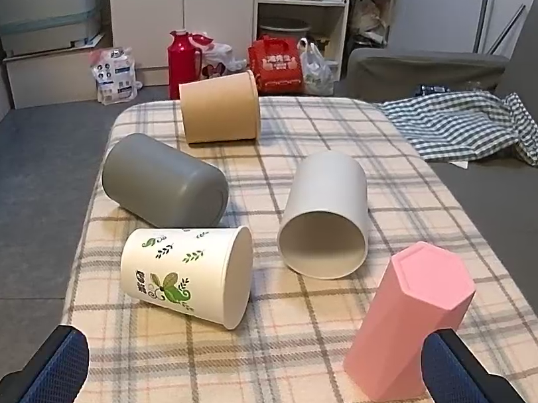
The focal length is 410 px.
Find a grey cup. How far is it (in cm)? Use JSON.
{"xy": [164, 183], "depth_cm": 32.7}
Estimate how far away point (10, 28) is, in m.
1.559
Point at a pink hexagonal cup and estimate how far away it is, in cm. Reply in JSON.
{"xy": [408, 325], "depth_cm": 20.6}
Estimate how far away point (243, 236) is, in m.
0.281
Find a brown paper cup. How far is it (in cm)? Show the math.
Pixel: (219, 108)
Edges: (182, 117), (258, 105)
Span in pixels = sqrt((258 - 182)**2 + (117 - 105)**2) = 77 px
True span ~ 8.7 cm
Distance = focal length * true span / span in pixels = 410 * 8.7 / 77 = 46.3 cm
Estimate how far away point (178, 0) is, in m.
1.723
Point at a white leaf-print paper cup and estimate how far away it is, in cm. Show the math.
Pixel: (190, 284)
Edges: (186, 229), (186, 315)
Span in pixels = 315 - 229 = 86 px
True span ~ 5.8 cm
Distance = focal length * true span / span in pixels = 410 * 5.8 / 86 = 27.7 cm
